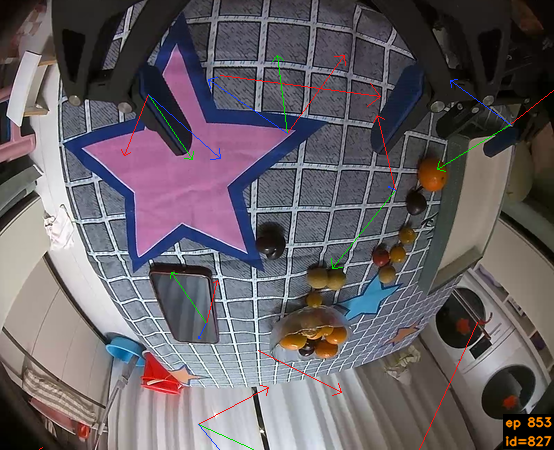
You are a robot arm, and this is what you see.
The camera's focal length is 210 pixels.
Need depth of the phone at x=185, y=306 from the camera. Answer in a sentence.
In camera coordinates, the phone at x=185, y=306 has a depth of 23.0 cm.
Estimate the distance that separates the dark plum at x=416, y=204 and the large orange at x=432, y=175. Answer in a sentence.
The real-world distance between the dark plum at x=416, y=204 and the large orange at x=432, y=175 is approximately 4.1 cm.
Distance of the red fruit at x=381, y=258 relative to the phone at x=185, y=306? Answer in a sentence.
Taking depth into account, the phone at x=185, y=306 and the red fruit at x=381, y=258 are 25.3 cm apart.
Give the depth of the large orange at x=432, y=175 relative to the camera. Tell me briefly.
The depth of the large orange at x=432, y=175 is 18.7 cm.
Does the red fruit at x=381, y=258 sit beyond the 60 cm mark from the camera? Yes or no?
No
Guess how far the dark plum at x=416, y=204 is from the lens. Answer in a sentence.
The camera's distance to the dark plum at x=416, y=204 comes out to 21.3 cm.
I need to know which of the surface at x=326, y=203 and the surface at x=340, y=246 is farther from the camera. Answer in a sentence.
Between the surface at x=326, y=203 and the surface at x=340, y=246, the more distant from the lens is the surface at x=340, y=246.
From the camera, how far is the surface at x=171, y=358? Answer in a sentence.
From the lens, the surface at x=171, y=358 is about 30.4 cm away.
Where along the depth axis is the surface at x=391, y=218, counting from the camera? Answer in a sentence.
The surface at x=391, y=218 appears at a camera distance of 23.5 cm.
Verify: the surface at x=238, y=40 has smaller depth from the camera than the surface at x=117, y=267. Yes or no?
Yes
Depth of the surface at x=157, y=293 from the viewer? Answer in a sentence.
The estimated depth of the surface at x=157, y=293 from the camera is 21.3 cm.
